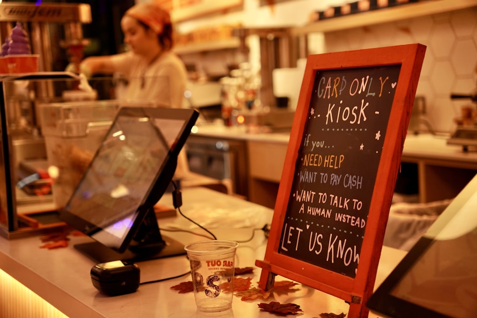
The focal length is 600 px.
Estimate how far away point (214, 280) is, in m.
0.979
